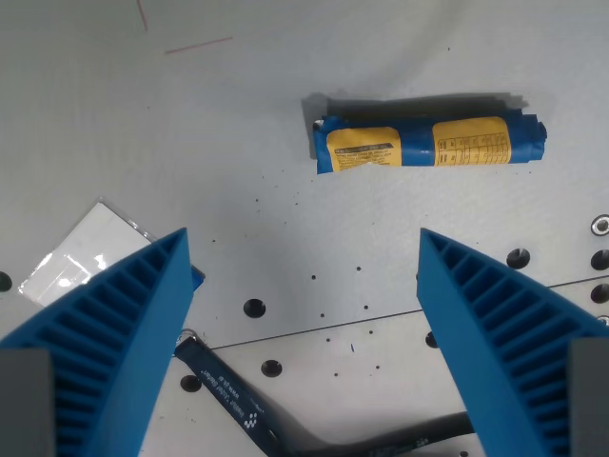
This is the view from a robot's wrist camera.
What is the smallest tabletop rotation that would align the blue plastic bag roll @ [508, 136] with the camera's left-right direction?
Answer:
5°
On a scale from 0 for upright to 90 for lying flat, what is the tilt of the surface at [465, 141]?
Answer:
65°
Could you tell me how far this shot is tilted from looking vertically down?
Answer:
24°
